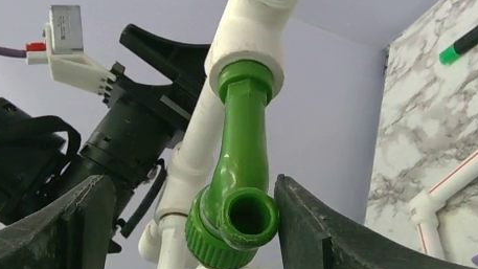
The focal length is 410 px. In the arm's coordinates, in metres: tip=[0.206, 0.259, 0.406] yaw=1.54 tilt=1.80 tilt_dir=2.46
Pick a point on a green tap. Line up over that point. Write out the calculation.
Green tap: at (233, 216)
Where the gripper would land: (224, 199)
Gap right in the picture ≈ -0.003 m
Gap up in the picture ≈ -0.006 m
Picture right, in the arm's axes = (cos(yaw), sin(yaw)) = (cos(1.54), sin(1.54)) = (0.031, 1.000)
Picture up, in the arm's axes = (-sin(yaw), cos(yaw)) = (-1.000, 0.031)
Move = gap right × picture right + gap up × picture up = -0.003 × (0.031, 1.000) + (-0.006) × (-1.000, 0.031) = (0.006, -0.003) m
Goal = tip + move = (0.206, 0.259) + (0.006, -0.003) = (0.212, 0.256) m
Distance to move = √(0.006² + (-0.003)²) = 0.007 m
Already lined up (within 0.02 m)? 0.007 < 0.02, so yes
